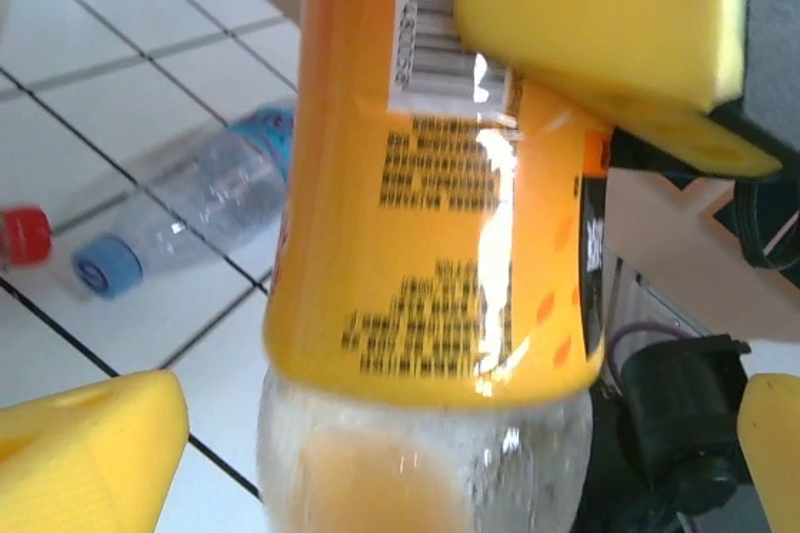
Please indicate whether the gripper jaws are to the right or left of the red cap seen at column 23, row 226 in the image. right
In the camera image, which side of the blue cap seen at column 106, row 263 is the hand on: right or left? right
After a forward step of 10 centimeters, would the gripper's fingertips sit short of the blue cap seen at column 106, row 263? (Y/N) Y
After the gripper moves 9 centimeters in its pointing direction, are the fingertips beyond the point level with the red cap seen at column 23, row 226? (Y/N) N
